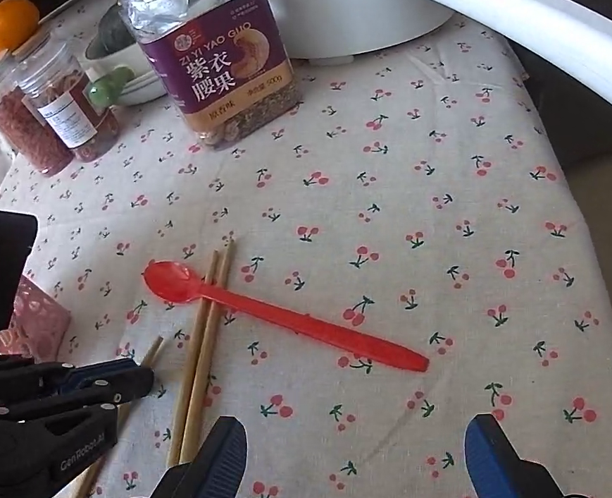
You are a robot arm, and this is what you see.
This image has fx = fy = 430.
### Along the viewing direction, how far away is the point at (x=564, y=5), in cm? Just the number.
17.8

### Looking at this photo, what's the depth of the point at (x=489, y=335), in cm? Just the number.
19.7

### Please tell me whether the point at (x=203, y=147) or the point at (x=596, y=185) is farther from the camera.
point at (x=596, y=185)

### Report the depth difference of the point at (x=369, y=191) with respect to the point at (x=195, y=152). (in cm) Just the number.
-7.8

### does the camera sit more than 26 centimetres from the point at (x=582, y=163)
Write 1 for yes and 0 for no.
1

